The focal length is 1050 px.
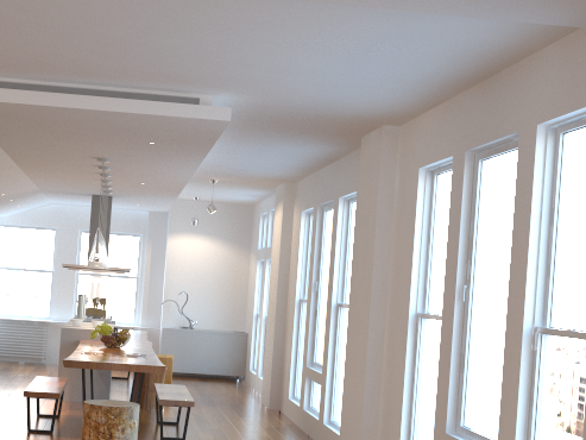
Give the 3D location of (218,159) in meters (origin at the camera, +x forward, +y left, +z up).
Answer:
(10.78, 0.77, 0.61)

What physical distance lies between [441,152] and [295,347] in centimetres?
545

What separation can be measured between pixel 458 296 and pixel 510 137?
108 cm

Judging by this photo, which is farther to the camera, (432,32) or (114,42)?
(114,42)

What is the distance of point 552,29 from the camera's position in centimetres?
497

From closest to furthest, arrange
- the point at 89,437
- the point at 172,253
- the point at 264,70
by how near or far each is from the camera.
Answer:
the point at 264,70 → the point at 89,437 → the point at 172,253

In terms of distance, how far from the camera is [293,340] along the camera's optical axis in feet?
39.1

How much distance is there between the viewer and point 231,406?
12.5 m

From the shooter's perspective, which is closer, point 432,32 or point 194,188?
point 432,32

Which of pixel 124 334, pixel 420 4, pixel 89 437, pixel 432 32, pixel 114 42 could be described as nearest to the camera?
pixel 420 4

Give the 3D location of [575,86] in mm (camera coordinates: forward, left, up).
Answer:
(4917, -1269, 598)

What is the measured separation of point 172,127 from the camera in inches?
295

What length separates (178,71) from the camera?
6.41m

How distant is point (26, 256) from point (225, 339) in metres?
3.51

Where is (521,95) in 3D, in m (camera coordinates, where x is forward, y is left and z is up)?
(5.58, -1.17, 0.63)

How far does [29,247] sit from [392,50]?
1204 centimetres

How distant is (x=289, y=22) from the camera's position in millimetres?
5082

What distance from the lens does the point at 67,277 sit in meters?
16.5

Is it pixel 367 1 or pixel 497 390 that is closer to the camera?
pixel 367 1

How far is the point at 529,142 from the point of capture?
5408 millimetres

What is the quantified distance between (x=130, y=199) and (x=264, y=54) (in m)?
8.86

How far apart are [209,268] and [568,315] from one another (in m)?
11.6

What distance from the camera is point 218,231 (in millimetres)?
16380
